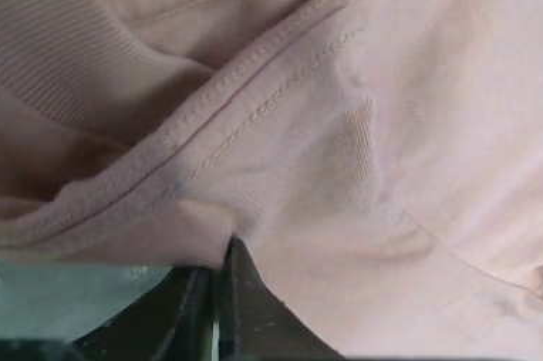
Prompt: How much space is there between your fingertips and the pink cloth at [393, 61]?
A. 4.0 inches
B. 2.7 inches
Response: B

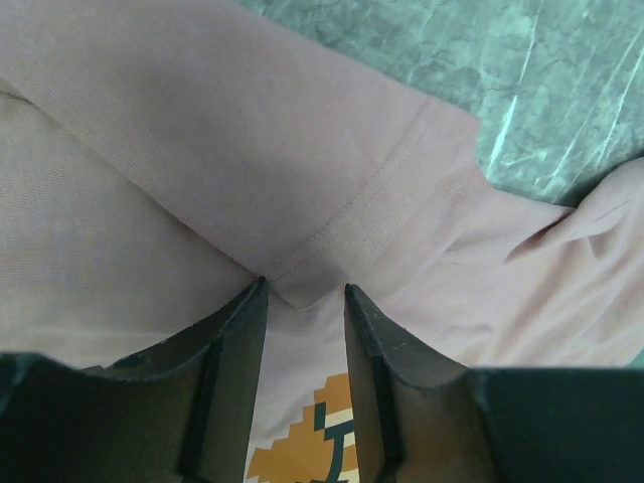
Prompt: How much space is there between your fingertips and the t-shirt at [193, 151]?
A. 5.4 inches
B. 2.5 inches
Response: B

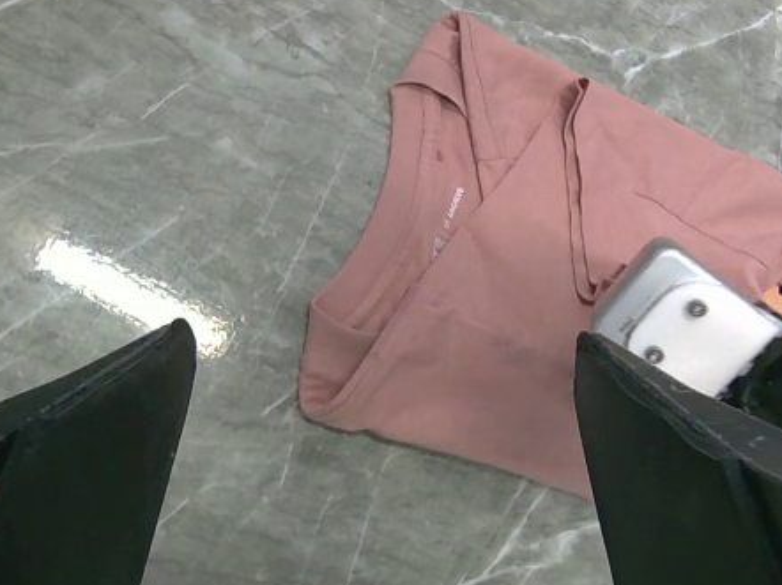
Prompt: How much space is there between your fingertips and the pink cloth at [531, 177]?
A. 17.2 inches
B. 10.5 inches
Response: B

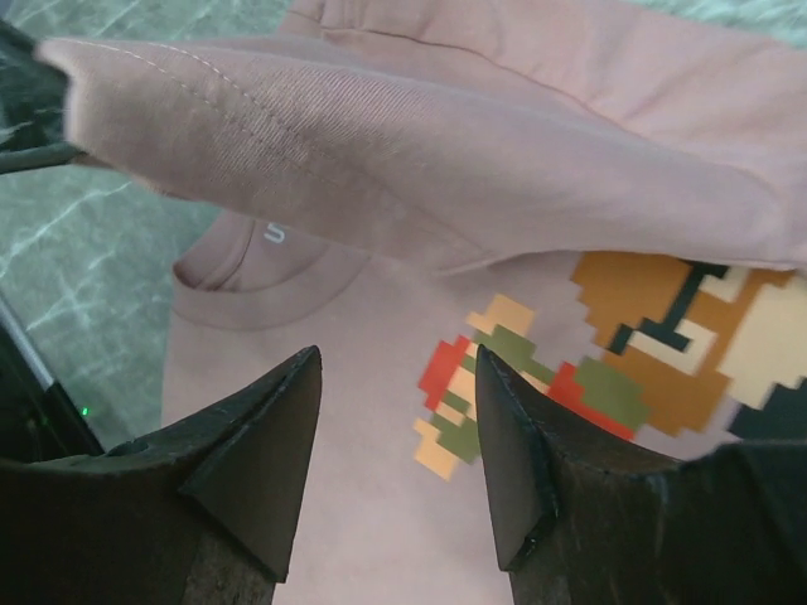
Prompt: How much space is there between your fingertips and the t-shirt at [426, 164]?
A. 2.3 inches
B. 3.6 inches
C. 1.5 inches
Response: A

